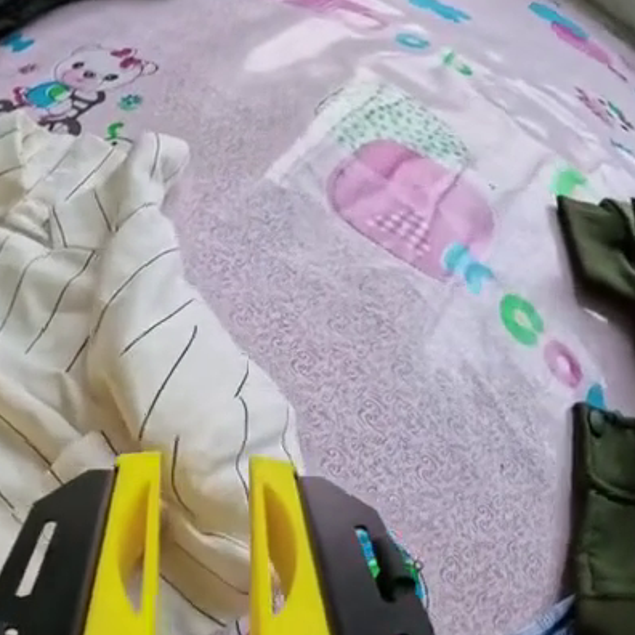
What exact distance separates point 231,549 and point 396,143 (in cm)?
33.2

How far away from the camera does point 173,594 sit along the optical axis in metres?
0.158

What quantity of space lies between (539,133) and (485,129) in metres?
0.082

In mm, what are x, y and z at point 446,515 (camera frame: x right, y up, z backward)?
(76, -102, -231)

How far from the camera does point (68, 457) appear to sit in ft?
0.570

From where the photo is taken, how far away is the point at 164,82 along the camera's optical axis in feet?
1.191

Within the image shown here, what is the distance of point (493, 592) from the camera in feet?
0.709

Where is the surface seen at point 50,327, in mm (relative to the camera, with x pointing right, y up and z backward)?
(-139, 1, -212)

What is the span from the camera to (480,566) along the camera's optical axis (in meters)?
0.222

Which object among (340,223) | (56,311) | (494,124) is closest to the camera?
(56,311)

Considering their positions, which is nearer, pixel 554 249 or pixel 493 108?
pixel 554 249

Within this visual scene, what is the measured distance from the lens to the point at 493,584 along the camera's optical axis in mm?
219

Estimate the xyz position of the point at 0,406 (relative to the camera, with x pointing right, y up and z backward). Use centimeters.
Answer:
(-15.4, -3.6, -18.1)

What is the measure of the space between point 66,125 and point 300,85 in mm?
198

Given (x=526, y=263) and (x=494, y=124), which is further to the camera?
(x=494, y=124)

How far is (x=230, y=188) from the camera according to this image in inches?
12.01

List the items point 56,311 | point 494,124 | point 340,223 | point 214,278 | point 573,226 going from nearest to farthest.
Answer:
1. point 56,311
2. point 214,278
3. point 340,223
4. point 573,226
5. point 494,124

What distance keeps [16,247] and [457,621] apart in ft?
1.091

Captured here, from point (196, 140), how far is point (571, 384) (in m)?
0.315

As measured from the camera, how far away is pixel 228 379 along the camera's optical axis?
18.0 cm

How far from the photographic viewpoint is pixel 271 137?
13.49 inches

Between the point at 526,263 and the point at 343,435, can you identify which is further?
the point at 526,263

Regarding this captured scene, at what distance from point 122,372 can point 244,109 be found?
271 millimetres
